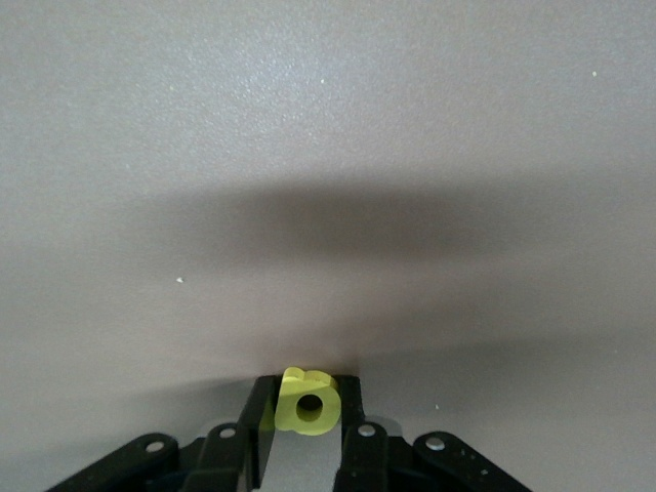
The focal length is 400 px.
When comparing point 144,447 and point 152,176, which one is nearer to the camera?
point 144,447

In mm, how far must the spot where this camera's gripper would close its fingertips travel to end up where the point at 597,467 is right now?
130

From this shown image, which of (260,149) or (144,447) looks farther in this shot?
(260,149)

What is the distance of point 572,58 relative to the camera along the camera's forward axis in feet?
0.435

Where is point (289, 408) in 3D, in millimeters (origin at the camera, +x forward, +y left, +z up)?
(150, 16, -60)

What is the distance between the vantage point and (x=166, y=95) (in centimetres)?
13.1

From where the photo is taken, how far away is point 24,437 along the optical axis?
159mm

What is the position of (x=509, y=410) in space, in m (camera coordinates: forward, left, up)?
(0.163, -0.074, -0.066)

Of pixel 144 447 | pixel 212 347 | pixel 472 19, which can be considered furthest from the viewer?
pixel 212 347

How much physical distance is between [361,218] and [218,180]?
0.052m

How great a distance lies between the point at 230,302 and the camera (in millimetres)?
148

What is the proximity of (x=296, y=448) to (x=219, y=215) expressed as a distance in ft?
0.330

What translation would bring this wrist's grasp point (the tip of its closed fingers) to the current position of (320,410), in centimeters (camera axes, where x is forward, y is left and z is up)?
(-1.1, -0.6, 0.0)

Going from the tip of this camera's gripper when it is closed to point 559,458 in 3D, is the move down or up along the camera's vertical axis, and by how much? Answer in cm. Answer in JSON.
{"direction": "down", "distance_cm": 2.7}

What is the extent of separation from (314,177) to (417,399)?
0.319ft

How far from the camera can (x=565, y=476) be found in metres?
0.171

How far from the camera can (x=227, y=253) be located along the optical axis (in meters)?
0.144

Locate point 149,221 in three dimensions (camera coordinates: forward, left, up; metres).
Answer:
(0.141, 0.065, 0.010)

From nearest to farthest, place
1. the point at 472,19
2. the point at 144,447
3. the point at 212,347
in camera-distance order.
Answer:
the point at 144,447 < the point at 472,19 < the point at 212,347

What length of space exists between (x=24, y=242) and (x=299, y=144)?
10.5 centimetres

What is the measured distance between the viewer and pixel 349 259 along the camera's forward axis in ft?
0.479

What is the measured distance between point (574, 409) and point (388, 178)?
124 millimetres

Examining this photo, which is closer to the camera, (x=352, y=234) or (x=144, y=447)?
(x=144, y=447)

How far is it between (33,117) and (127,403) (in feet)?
0.361

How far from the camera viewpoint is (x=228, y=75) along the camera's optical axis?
0.130m

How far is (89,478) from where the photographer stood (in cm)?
9.6

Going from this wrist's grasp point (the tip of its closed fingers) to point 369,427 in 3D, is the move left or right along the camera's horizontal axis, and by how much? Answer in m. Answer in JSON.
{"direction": "right", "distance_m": 0.022}
